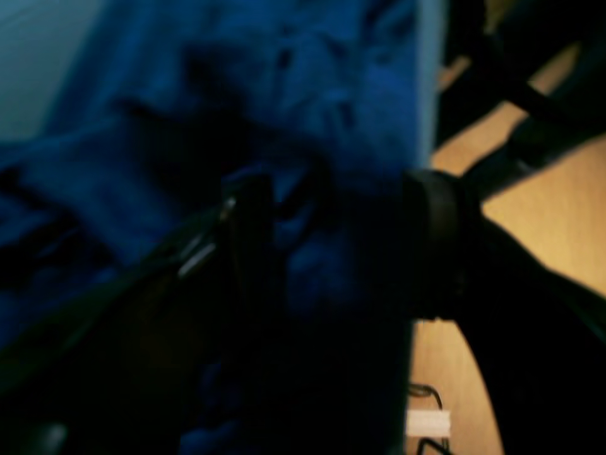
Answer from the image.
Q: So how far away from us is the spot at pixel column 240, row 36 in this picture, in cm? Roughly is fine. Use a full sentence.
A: From the viewpoint of this photo, the spot at pixel column 240, row 36 is 22 centimeters away.
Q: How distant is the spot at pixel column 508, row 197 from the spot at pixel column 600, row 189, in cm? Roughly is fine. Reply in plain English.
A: Straight-line distance, the spot at pixel column 600, row 189 to the spot at pixel column 508, row 197: 53 centimeters.
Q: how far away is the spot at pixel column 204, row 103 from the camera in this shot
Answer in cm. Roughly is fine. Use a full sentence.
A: Relative to the camera, the spot at pixel column 204, row 103 sits at a depth of 20 centimeters.
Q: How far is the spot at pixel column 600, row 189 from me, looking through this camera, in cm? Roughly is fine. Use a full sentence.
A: In camera coordinates, the spot at pixel column 600, row 189 has a depth of 135 centimeters.
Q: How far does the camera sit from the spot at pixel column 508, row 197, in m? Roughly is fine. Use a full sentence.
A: The spot at pixel column 508, row 197 lies at roughly 1.24 meters from the camera.
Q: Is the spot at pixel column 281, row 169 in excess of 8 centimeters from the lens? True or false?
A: True
